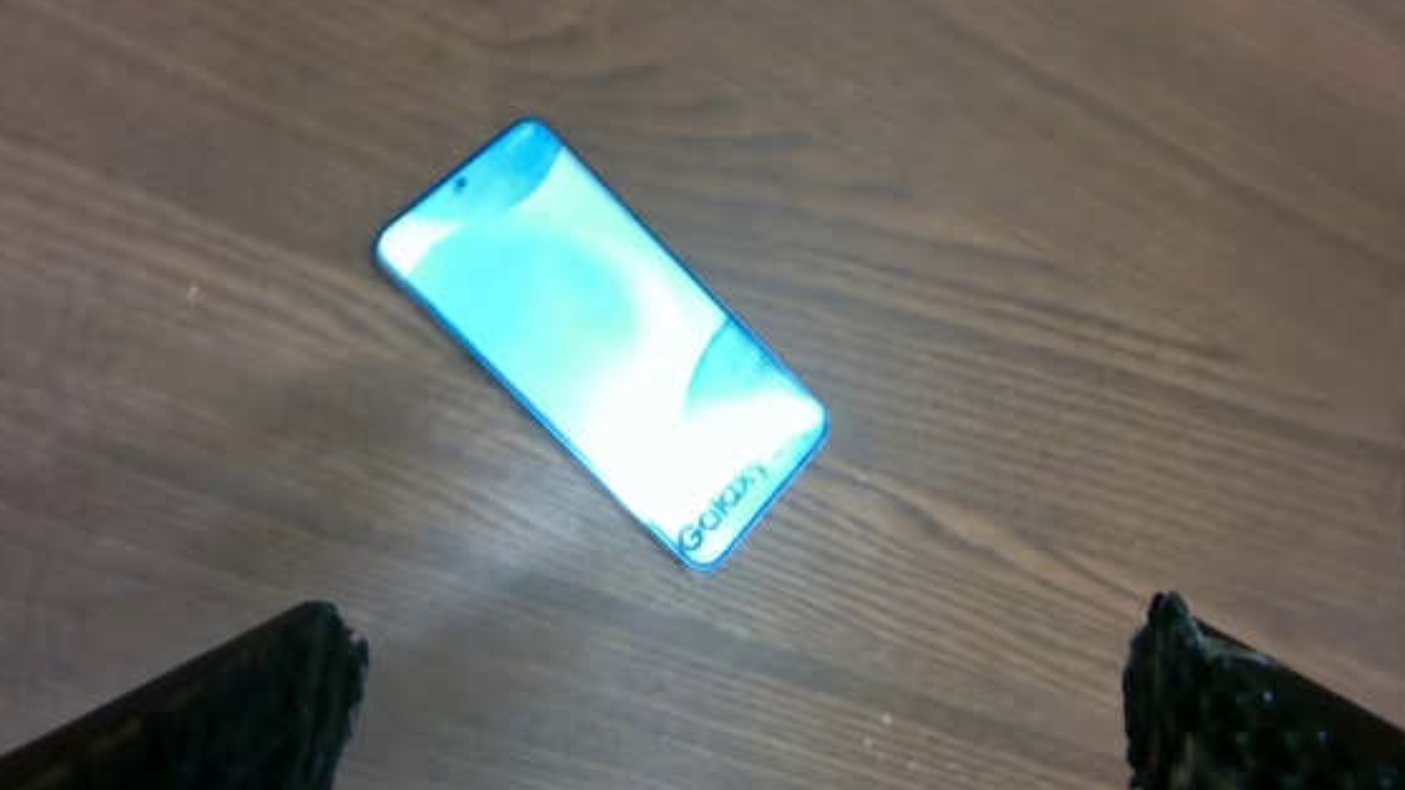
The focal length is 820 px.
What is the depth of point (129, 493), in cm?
23.5
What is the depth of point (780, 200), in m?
0.33
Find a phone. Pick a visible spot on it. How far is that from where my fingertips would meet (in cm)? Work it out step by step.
Where the fingertips would meet: at (745, 650), depth ≈ 9.5 cm
Phone: at (518, 248), depth ≈ 27.6 cm
Ahead = object depth - fingertip depth = 27.6 - 9.5 = 18.1 cm
Right of the fingertips ≈ -7.9 cm
Down from the fingertips ≈ -7.1 cm
Total distance = sqrt(ahead^2 + right^2 + down^2) = sqrt(18.1^2 + (-7.9)^2 + (-7.1)^2) = 21.0 cm
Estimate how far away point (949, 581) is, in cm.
32.0
